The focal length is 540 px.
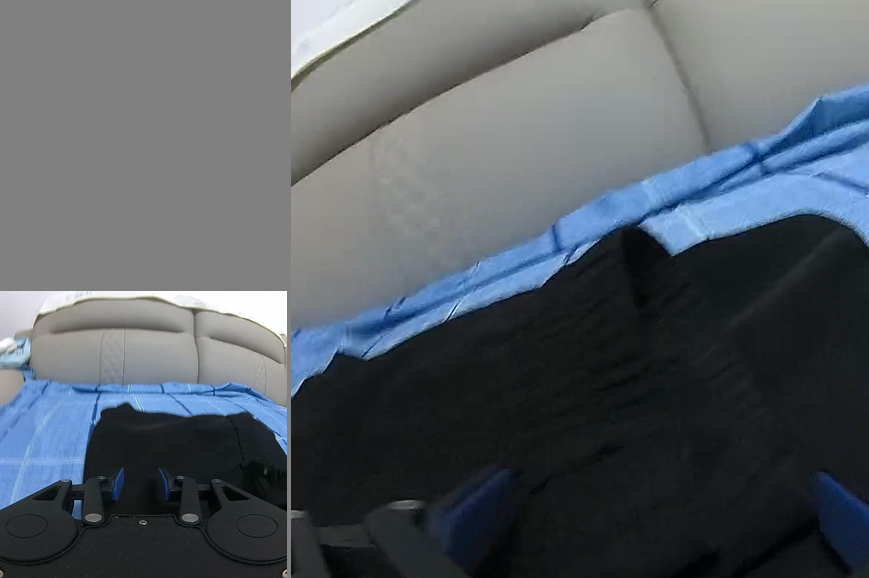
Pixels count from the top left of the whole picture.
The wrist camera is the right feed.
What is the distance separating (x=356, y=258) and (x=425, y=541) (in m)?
0.62

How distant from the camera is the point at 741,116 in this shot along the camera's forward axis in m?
0.55

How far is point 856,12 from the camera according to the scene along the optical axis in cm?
50.1

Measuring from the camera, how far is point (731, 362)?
16.3 centimetres

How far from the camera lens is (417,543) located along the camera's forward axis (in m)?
0.08

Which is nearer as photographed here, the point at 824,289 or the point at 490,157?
the point at 824,289

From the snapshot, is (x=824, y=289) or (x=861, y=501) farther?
(x=824, y=289)

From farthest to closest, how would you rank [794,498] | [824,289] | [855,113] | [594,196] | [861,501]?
1. [594,196]
2. [855,113]
3. [824,289]
4. [794,498]
5. [861,501]

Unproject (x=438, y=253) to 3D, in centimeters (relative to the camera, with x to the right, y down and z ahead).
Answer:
(-16.3, -4.2, 61.6)

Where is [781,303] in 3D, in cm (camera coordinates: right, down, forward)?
(6.8, 0.4, 17.7)

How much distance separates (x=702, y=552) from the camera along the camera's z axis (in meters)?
0.11

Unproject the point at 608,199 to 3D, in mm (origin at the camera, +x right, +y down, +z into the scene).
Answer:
(26, -86, 525)

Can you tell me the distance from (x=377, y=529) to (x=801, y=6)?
632 millimetres

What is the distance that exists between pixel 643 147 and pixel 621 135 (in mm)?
26

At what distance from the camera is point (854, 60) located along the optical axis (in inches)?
19.85

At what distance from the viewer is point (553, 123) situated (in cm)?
58.9

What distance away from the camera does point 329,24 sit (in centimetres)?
66.4

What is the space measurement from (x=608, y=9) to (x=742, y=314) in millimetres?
550

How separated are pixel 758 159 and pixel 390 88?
18.01 inches

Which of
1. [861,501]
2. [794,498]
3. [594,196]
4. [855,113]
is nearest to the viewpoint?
[861,501]

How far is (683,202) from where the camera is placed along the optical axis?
1.669 feet

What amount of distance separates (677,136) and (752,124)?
8.0 centimetres

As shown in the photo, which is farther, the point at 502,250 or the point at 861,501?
the point at 502,250
